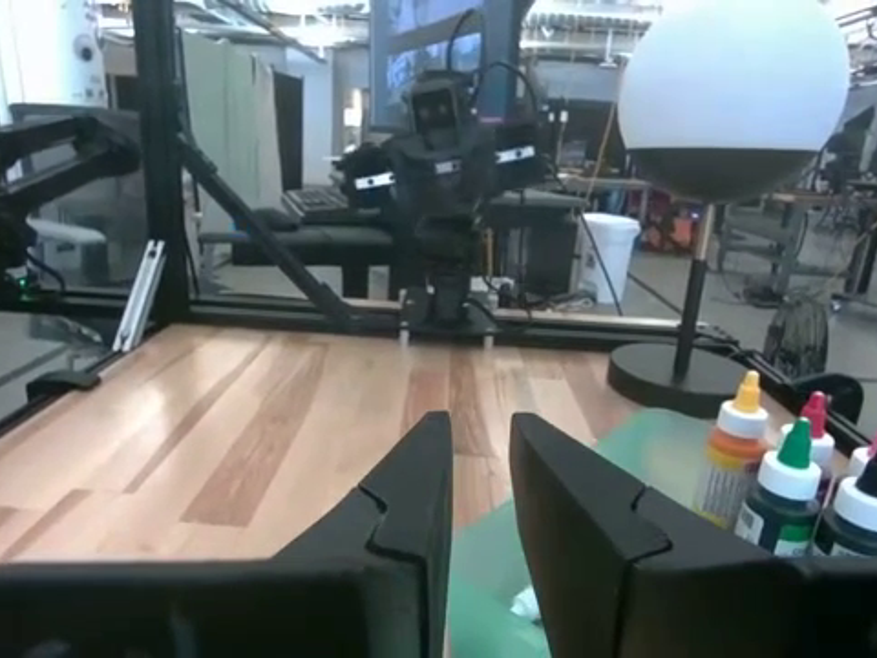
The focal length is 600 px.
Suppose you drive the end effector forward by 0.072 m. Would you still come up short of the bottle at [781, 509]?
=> yes
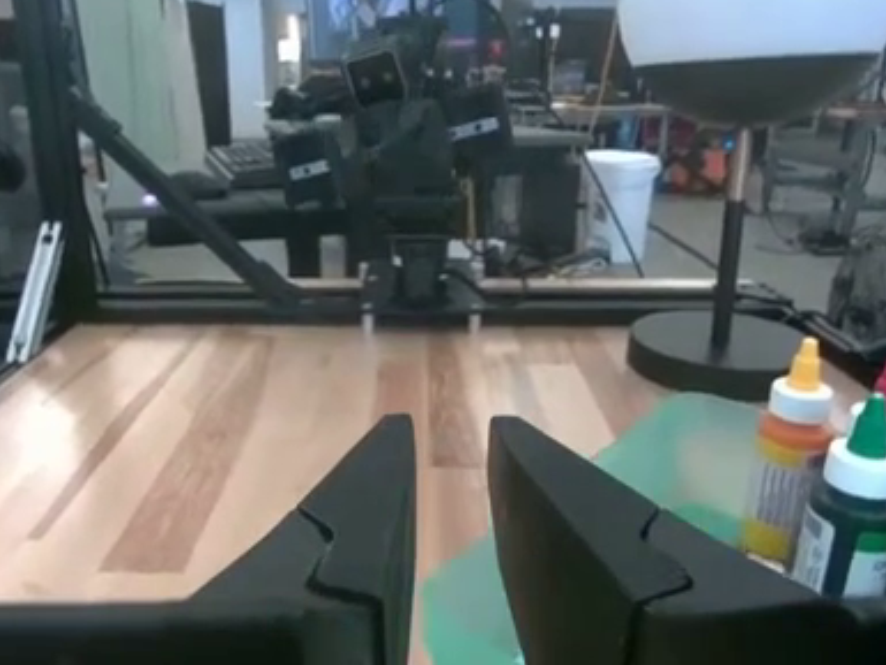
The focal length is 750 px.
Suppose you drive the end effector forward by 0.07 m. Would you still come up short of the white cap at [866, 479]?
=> yes
